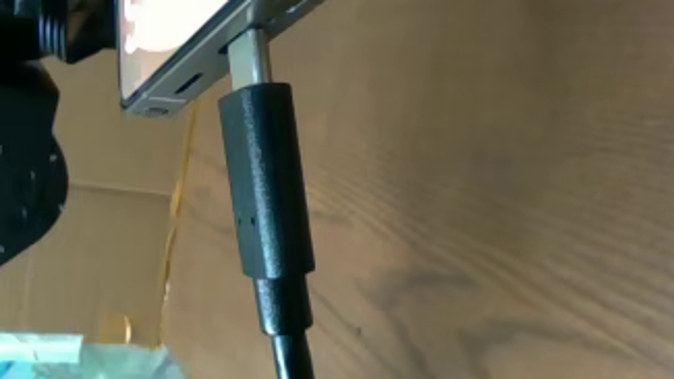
A string stretched from the surface at (345, 23) to the surface at (139, 243) would measure 49.7 cm.
As far as I can tell, the surface at (233, 315) is 68.0 cm from the camera.
From the camera's viewpoint, the farther of the surface at (139, 243) and the surface at (372, 344) is the surface at (139, 243).
The surface at (345, 23) is at a depth of 54.3 cm.
Checking the surface at (627, 201) against the surface at (59, 25), the farther from the camera turns out to be the surface at (627, 201).
In this image, the depth of the surface at (249, 79) is roughly 8.2 cm.
As the crow flies, the surface at (372, 344) to the surface at (59, 25) is 32.4 cm.
